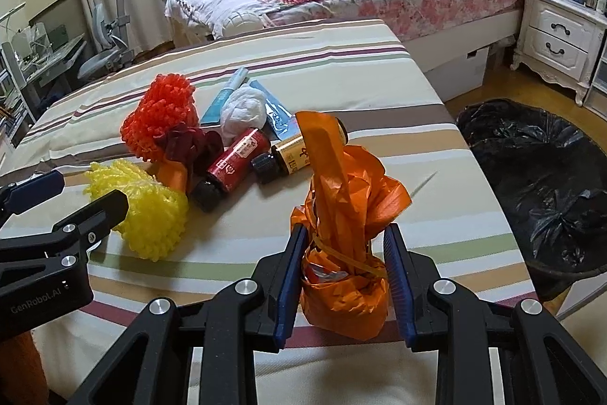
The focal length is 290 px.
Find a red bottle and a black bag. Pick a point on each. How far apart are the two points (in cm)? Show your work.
Red bottle: pixel (232, 168), depth ≈ 19.1 cm
Black bag: pixel (565, 199), depth ≈ 33.4 cm
Difference across the image ≈ 40.0 cm
Depth difference = 33.4 - 19.1 = 14.3 cm
Total distance = √(difference across the image² + depth difference²) = √(40.0² + 14.3²) = 42.5 cm
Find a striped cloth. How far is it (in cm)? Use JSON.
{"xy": [339, 402], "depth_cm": 10.3}
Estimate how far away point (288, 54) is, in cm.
35.6
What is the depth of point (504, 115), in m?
0.37
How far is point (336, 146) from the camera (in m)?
0.10
